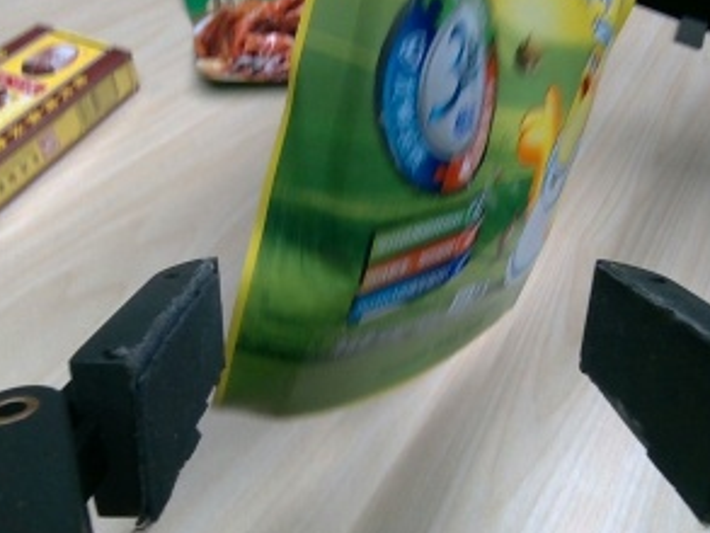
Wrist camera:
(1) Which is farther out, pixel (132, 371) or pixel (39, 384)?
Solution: pixel (39, 384)
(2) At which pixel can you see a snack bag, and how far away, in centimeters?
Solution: (248, 23), 33 cm
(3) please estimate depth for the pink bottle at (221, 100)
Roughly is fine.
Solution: can't see any pink bottle
